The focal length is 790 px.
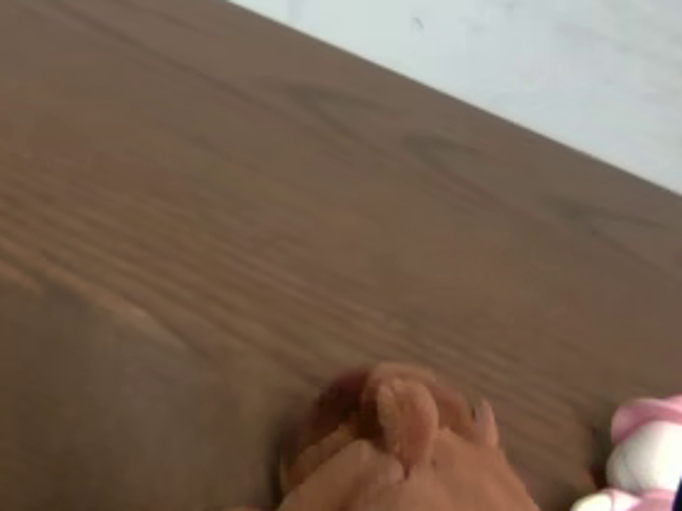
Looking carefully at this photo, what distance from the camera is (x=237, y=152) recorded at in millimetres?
436

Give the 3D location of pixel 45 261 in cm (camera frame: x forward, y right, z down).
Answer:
(31.8, -12.2, 0.2)

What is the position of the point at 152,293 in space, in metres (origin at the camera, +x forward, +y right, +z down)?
(0.330, -0.080, 0.016)

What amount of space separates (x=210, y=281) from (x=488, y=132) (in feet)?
1.003

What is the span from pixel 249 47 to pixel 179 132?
138mm

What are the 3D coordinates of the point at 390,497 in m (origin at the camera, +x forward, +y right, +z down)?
(0.194, 0.011, 0.058)

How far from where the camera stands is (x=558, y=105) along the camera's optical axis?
1.987 ft

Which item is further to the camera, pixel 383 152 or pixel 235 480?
pixel 383 152

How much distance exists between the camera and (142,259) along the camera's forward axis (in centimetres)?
34.3

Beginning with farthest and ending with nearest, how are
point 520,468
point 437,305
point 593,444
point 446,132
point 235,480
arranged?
point 446,132 > point 437,305 > point 593,444 > point 520,468 > point 235,480

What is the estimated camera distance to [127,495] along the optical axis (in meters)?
0.258

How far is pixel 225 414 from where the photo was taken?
0.299 meters

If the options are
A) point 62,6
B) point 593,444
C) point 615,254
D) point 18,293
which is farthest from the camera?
point 615,254

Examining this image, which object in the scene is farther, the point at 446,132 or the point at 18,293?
the point at 446,132

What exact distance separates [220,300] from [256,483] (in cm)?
8.8

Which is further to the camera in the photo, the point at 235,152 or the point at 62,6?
the point at 62,6

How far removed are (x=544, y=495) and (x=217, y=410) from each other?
0.140m

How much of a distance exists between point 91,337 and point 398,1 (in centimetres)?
37.4

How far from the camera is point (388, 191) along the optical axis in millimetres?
467

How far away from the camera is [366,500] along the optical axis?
7.69 inches

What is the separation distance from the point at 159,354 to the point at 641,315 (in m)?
0.297

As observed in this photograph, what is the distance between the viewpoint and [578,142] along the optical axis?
622 millimetres

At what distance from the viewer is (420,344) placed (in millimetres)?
376
